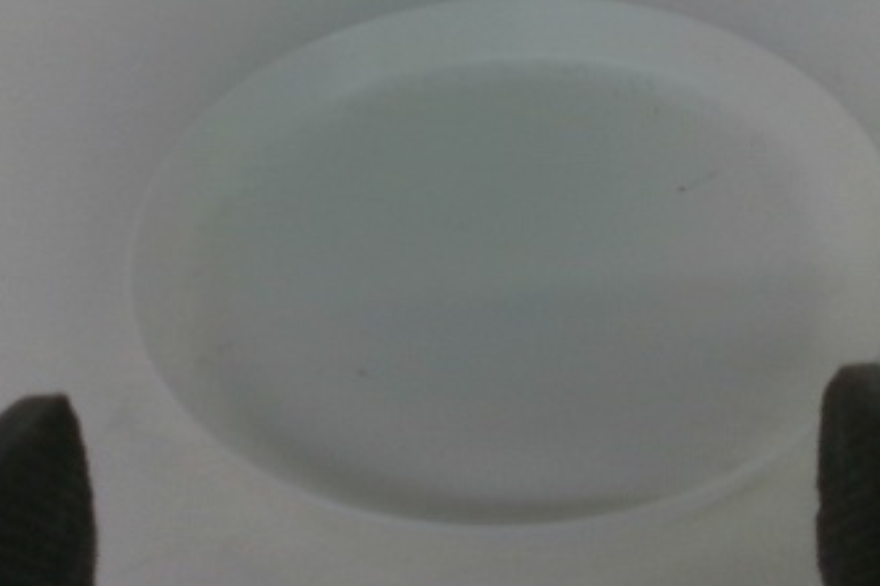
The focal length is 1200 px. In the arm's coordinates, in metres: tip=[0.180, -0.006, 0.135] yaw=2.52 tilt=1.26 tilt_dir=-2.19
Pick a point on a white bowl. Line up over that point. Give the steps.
White bowl: pixel (520, 250)
Where the gripper would land: below the picture
Offset right in the picture ~ 0.017 m
Offset up in the picture ~ 0.151 m
Picture right, in the arm's axes = (cos(yaw), sin(yaw)) = (cos(2.52), sin(2.52)) = (-0.813, 0.582)
Picture up, in the arm's axes = (-sin(yaw), cos(yaw)) = (-0.582, -0.813)
Move = offset right * picture right + offset up * picture up = 0.017 * (-0.813, 0.582) + 0.151 * (-0.582, -0.813) = (-0.102, -0.113) m
Goal = tip + move = (0.180, -0.006) + (-0.102, -0.113) = (0.078, -0.119) m
Distance to move = sqrt((-0.102)**2 + (-0.113)**2) = 0.152 m
Lined up before moving (within 0.02 m)? 0.152 >= 0.02, so no
